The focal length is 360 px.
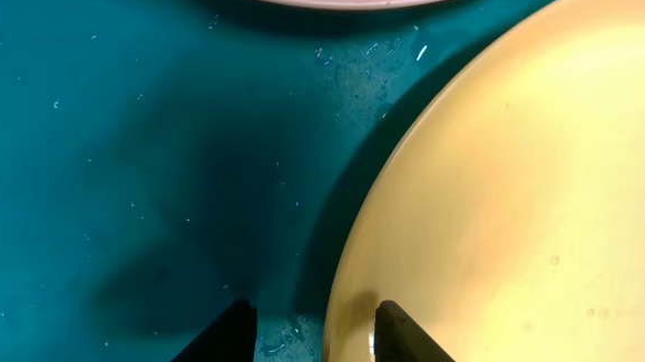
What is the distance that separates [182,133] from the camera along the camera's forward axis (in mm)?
92

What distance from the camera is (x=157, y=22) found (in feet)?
0.290

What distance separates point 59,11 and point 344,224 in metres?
0.088

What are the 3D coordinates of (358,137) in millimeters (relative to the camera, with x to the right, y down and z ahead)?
(9, -12, 97)

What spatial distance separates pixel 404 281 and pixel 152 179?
0.072m

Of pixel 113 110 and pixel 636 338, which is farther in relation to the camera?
pixel 636 338

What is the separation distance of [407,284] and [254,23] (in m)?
0.079

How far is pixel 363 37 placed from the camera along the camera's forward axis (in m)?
0.094

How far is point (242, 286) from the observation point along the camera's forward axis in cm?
9.9

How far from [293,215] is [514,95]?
0.066 metres

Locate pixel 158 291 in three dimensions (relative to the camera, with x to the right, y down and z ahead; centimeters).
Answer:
(-4.5, 3.0, 9.7)

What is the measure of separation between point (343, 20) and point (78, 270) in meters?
0.096

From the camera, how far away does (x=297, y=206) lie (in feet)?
0.322

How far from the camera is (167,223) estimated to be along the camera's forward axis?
0.095m

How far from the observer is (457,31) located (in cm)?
9.7

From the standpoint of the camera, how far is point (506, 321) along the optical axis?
10.4cm

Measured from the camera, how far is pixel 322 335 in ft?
0.338

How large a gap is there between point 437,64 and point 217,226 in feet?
0.239

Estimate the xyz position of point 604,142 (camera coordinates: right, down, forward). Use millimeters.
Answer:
(78, -11, 101)
